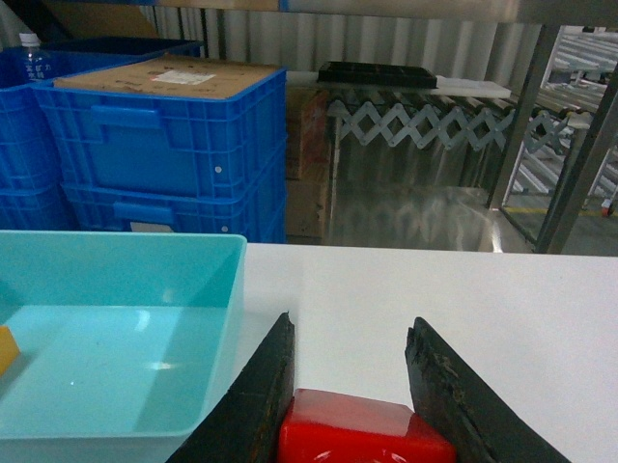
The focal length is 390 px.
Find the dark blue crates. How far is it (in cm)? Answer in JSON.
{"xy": [165, 145], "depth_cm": 59.2}
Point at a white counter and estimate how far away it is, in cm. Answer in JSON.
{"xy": [463, 300], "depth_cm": 52.1}
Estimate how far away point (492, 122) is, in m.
1.41
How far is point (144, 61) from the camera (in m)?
0.91
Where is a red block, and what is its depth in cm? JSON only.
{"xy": [362, 435], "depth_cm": 6.9}
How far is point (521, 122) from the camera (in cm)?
116.4
